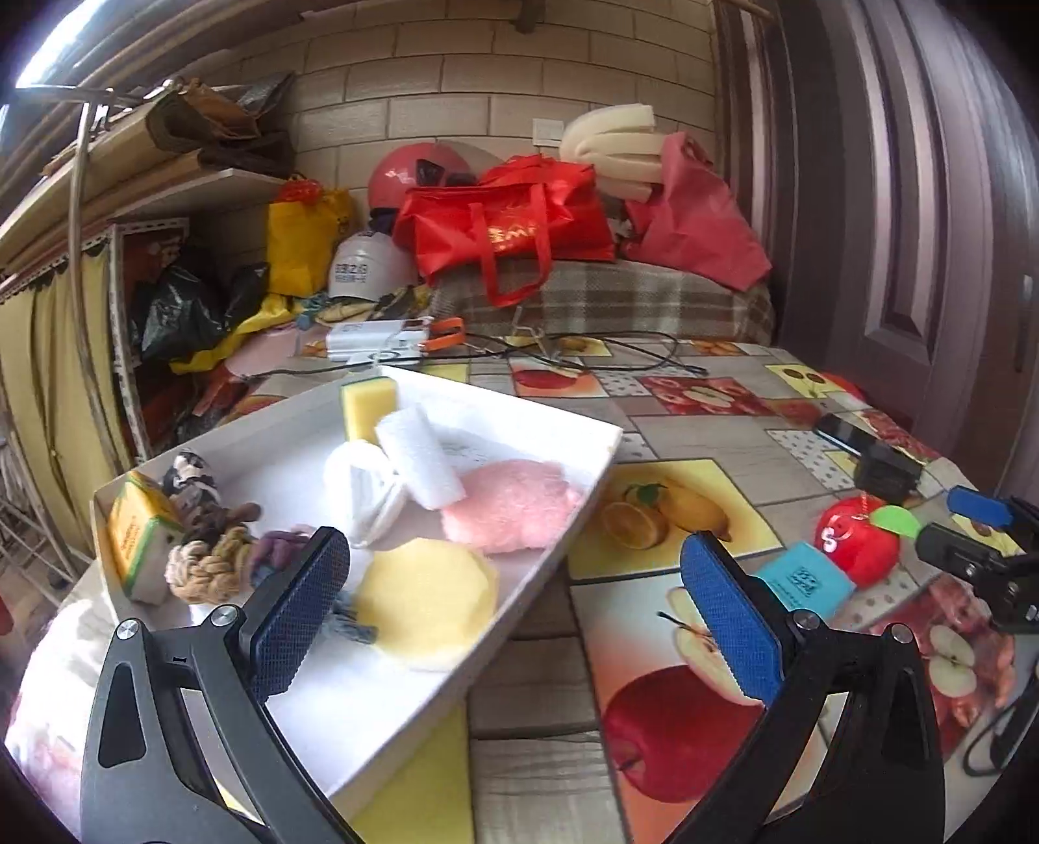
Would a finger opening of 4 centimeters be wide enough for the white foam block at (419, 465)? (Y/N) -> Y
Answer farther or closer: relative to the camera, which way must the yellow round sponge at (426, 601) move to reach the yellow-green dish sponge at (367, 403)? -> Farther
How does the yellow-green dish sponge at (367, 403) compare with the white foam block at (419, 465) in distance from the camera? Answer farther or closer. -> Farther
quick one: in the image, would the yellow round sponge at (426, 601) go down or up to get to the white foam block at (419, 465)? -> Up
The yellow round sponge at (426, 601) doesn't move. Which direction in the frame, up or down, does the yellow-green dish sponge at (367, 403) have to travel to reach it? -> Down
